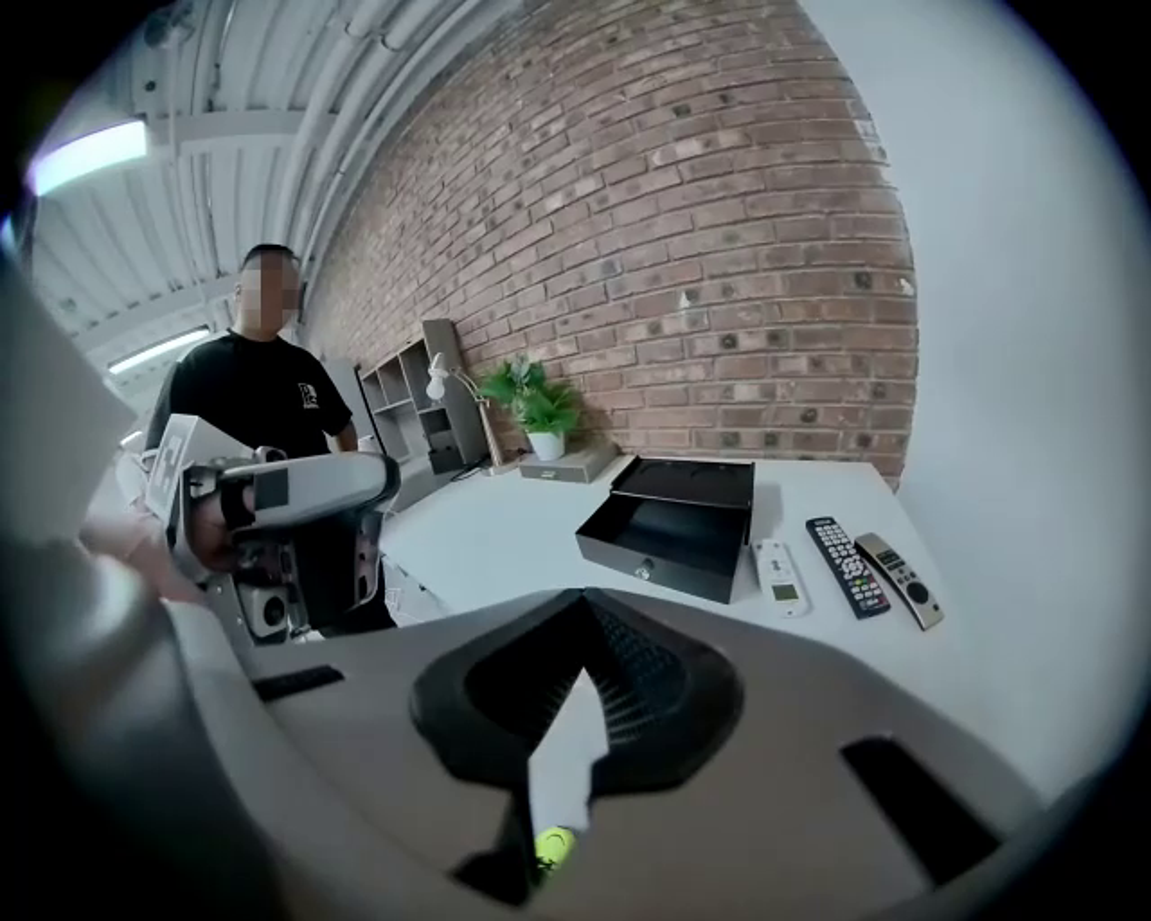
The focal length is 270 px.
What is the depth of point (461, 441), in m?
1.024
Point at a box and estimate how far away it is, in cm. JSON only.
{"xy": [673, 522], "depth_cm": 45.2}
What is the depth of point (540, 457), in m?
0.788
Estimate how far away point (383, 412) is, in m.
1.471
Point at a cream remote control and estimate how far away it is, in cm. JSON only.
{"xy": [781, 587], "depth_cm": 28.7}
